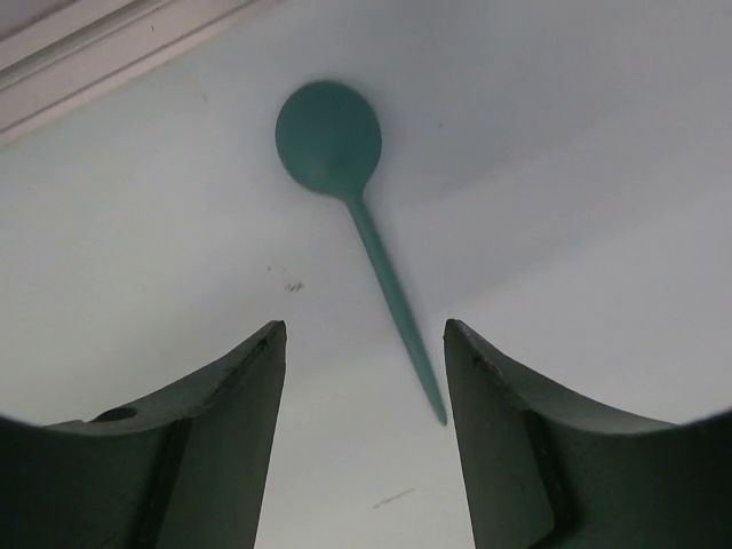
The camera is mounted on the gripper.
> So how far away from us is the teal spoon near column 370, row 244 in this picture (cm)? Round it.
20
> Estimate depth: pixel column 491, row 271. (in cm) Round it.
21
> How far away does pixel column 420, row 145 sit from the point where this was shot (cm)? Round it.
19
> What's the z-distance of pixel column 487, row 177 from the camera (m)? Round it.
0.19
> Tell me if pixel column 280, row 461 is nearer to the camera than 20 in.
yes
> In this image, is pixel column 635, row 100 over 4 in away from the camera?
yes
